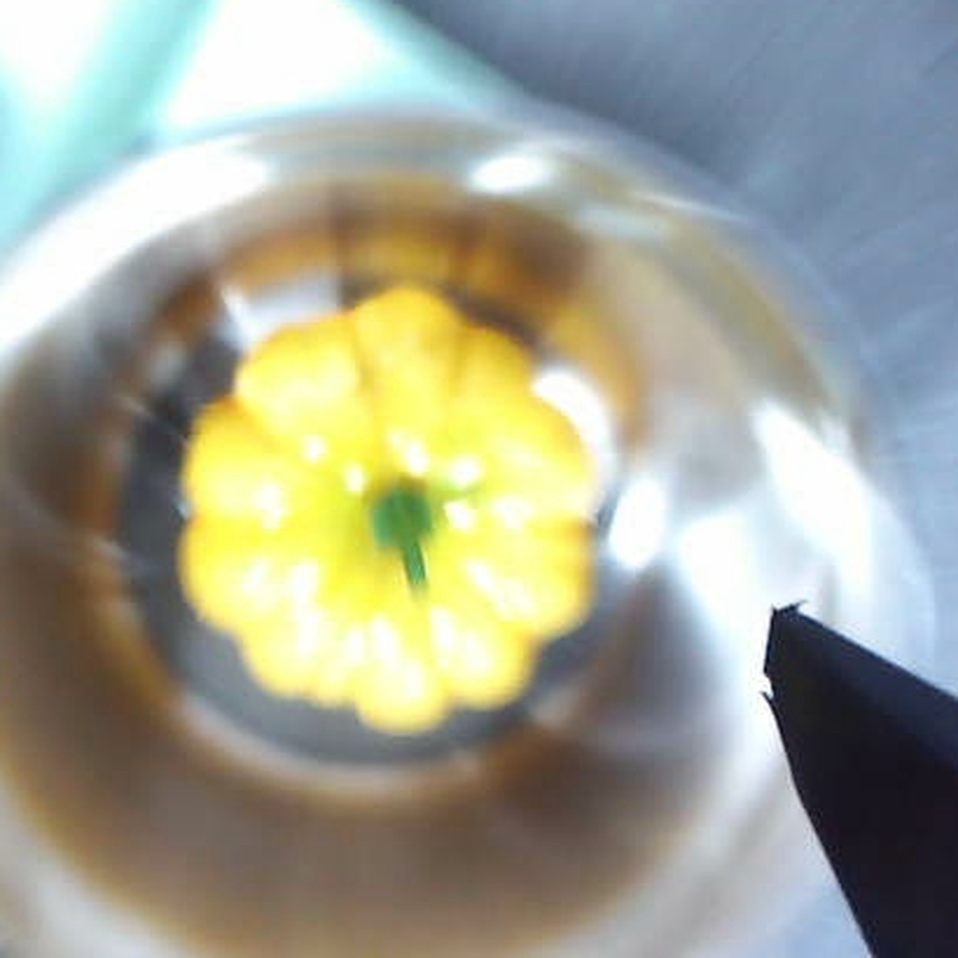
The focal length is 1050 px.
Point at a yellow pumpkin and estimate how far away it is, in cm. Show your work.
Pixel: (393, 515)
Opposite edges: (187, 595), (582, 444)
Span in the image = √((582 − 187)² + (595 − 444)²) = 423 px
Physical span ≈ 7.9 cm
Distance from the camera = focal length × physical span / span in the image = 1050 × 7.9 / 423 = 19.6 cm
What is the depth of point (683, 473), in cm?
18.1
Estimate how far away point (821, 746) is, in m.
0.108
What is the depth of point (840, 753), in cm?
10.5
